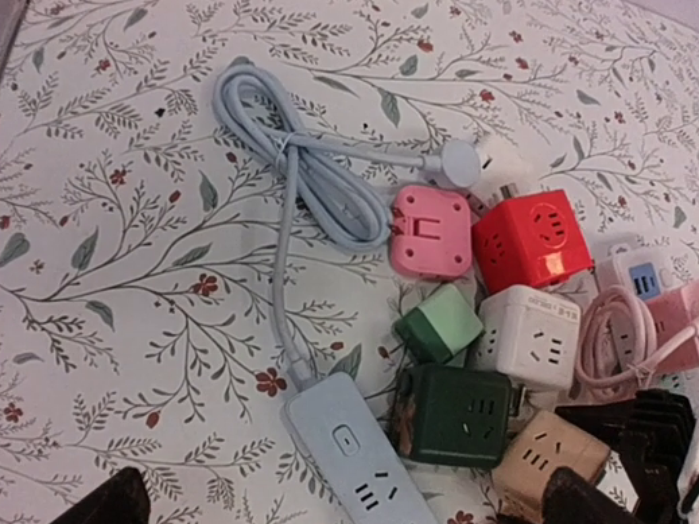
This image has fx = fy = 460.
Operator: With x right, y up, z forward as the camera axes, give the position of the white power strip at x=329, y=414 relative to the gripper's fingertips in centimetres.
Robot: -0.9, -3.3, 16.5
